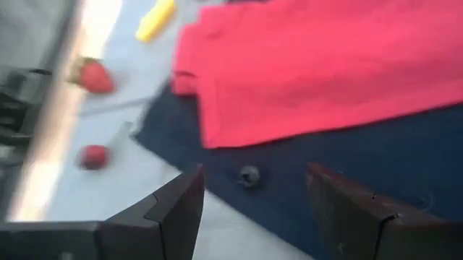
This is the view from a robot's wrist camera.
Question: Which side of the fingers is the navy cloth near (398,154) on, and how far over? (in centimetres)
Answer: The lateral move that lines the hand up with the navy cloth near (398,154) is 9.0 centimetres right.

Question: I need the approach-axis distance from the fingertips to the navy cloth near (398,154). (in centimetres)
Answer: The axial distance from the jaws to the navy cloth near (398,154) is 3.2 centimetres.

